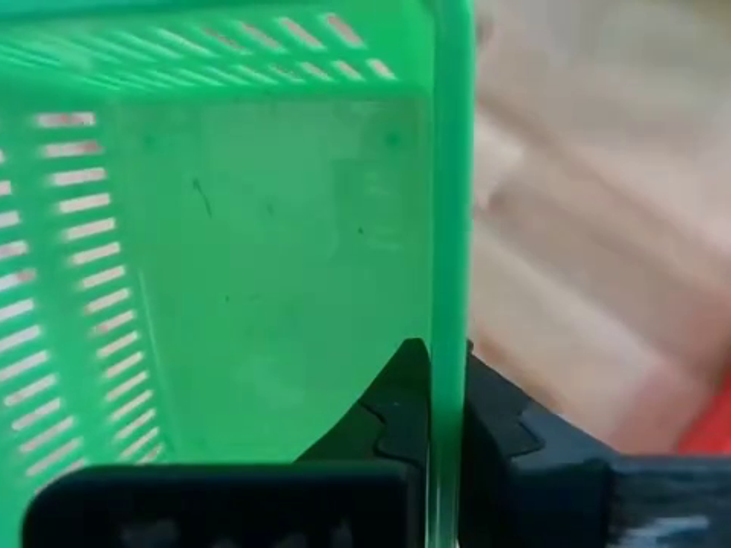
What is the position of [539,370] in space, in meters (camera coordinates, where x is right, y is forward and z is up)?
(0.086, 0.238, -0.047)

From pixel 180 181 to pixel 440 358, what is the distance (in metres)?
0.119

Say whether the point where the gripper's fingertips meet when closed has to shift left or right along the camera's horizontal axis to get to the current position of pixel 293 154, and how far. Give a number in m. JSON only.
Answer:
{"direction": "left", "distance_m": 0.037}

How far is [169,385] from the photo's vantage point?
179mm

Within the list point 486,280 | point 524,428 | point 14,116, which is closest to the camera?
point 524,428

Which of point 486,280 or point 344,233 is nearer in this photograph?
point 344,233

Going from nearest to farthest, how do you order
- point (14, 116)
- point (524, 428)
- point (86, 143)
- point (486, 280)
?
point (524, 428)
point (14, 116)
point (86, 143)
point (486, 280)

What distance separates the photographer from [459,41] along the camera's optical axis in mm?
61

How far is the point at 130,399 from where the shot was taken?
17.1 centimetres

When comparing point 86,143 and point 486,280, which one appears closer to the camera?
point 86,143

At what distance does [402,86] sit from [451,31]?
8.2 cm

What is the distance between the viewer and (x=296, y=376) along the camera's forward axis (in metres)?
0.165

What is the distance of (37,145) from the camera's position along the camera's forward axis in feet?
0.469

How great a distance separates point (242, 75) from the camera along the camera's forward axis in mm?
134

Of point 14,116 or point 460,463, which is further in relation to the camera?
point 14,116

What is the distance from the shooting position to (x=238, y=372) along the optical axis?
0.559 ft

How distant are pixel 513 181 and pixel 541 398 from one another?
0.352ft

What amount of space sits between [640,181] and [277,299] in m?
0.177

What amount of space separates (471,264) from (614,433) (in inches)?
4.13

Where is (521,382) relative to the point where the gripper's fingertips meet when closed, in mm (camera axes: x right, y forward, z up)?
(61, 132, -35)

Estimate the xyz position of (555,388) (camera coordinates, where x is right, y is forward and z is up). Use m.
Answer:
(0.092, 0.235, -0.056)

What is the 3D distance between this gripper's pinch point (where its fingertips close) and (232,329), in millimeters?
84

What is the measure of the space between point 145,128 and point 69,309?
0.198ft

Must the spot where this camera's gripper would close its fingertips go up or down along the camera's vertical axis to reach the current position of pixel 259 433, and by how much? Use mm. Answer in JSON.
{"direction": "down", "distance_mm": 37}

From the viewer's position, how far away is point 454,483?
76 millimetres

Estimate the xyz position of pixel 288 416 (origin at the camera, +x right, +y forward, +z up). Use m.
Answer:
(-0.026, 0.169, -0.048)

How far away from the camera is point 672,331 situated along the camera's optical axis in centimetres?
22.0
